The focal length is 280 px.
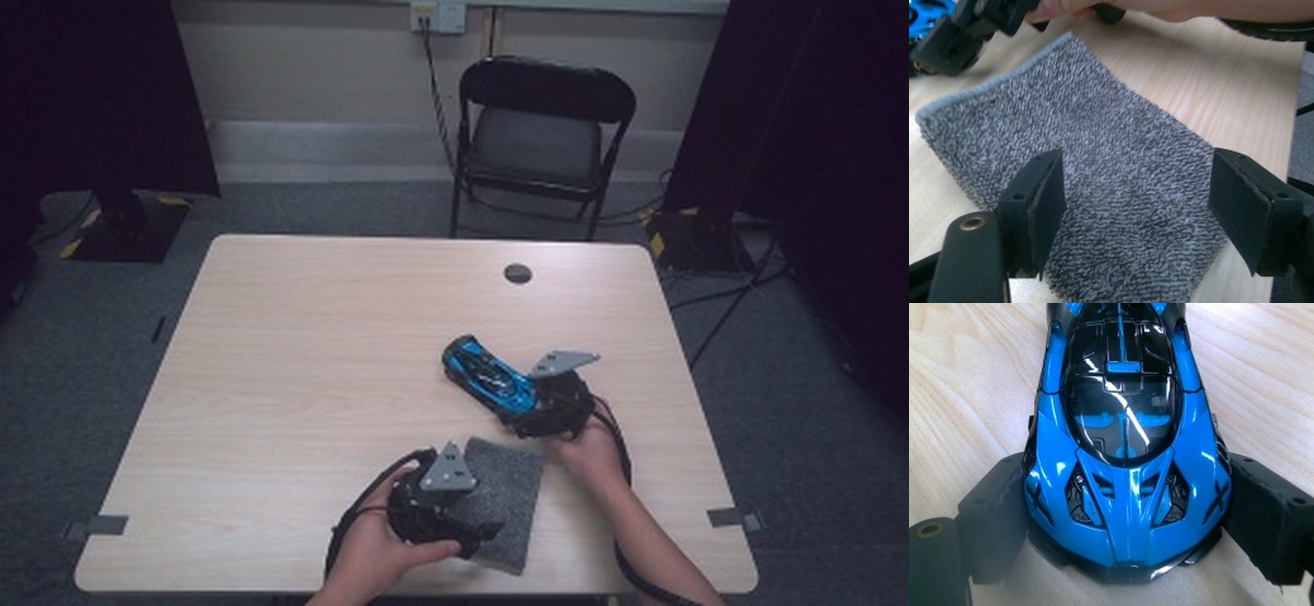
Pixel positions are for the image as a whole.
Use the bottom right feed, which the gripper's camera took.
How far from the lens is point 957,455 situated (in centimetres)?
11.5

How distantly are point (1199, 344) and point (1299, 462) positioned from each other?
0.081 meters

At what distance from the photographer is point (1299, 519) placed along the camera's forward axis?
63 mm

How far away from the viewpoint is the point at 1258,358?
150 millimetres

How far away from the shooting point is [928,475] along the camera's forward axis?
0.110 meters

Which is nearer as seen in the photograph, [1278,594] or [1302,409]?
[1278,594]

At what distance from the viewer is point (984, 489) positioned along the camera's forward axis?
0.068 metres

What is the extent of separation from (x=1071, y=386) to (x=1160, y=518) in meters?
0.047

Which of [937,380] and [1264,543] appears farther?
[937,380]

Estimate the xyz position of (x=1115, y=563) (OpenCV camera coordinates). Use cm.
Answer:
(0.1, 2.8, 7.1)

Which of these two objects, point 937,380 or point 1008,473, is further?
point 937,380

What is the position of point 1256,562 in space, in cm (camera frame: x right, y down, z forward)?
(3.8, 2.8, 7.3)

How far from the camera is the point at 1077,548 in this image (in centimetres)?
7.2

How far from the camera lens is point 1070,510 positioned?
0.074m

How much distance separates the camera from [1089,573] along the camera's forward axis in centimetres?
7.4

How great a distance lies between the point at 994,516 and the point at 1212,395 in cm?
11.4

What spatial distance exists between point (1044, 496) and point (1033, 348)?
10.6cm
